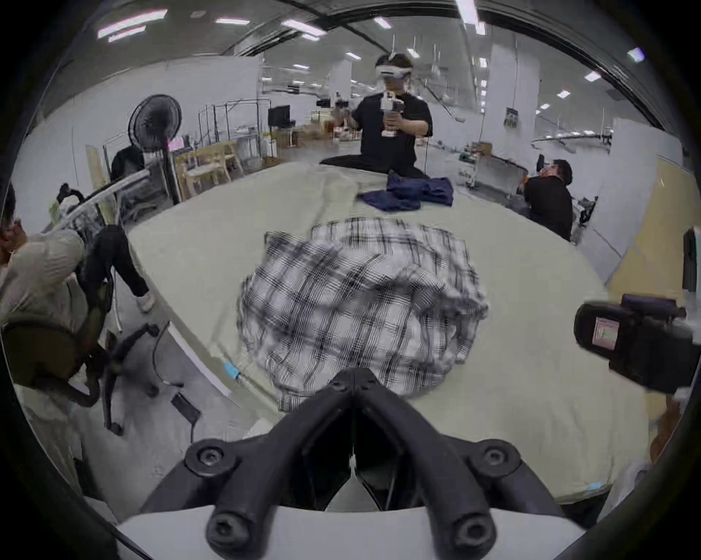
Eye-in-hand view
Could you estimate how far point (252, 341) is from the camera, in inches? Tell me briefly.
The camera sees point (252, 341) at a depth of 8.8 inches.
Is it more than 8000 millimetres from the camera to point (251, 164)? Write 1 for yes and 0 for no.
0
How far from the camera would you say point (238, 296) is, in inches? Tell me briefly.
Point (238, 296) is at a depth of 12.6 inches.
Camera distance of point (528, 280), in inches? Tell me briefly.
From where the picture was taken, point (528, 280) is about 16.1 inches away.
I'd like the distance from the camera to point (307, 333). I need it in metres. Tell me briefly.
Along the camera's viewing axis, point (307, 333) is 0.202 metres out.
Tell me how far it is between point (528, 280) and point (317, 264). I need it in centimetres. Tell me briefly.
Measured point to point, point (528, 280) and point (317, 264) are 53.7 centimetres apart.
